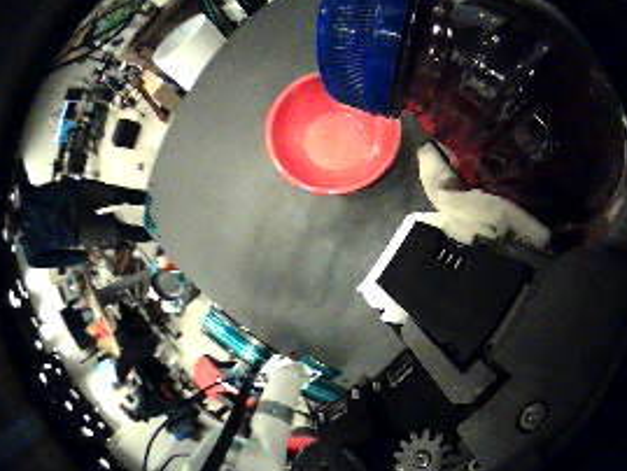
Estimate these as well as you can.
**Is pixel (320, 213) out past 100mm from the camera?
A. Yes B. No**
A. Yes

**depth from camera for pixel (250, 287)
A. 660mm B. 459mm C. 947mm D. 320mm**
D. 320mm

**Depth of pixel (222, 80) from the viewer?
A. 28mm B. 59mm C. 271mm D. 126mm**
C. 271mm

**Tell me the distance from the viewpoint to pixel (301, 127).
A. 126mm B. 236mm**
B. 236mm

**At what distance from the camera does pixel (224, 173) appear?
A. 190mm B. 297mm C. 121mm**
B. 297mm

